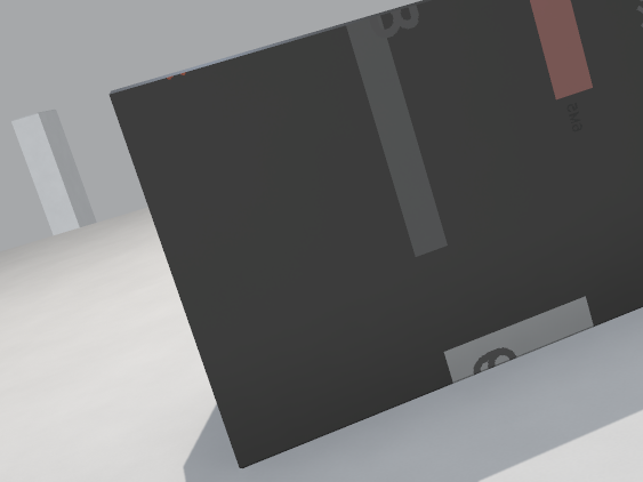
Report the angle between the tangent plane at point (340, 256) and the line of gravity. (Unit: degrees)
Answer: roughly 0 deg
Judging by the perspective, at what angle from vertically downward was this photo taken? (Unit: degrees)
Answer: roughly 80 deg
